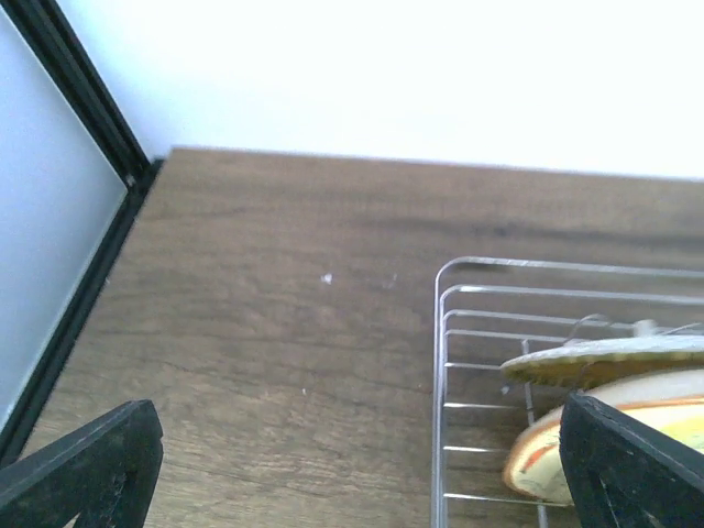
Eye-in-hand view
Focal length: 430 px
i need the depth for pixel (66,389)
Roughly 35.5 cm from the viewpoint.
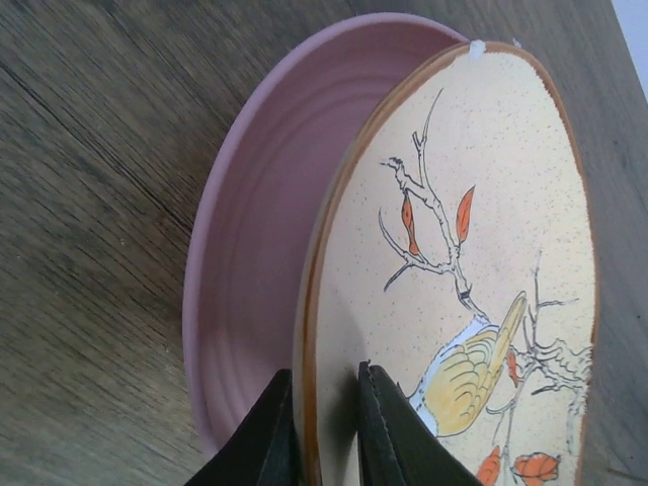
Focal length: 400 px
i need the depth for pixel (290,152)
Roughly 14.4 cm from the viewpoint.
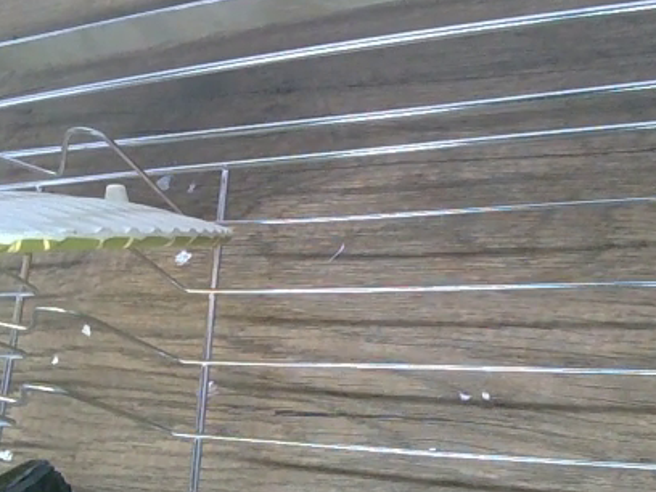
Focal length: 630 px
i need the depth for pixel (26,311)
Roughly 33.8 cm from the viewpoint.
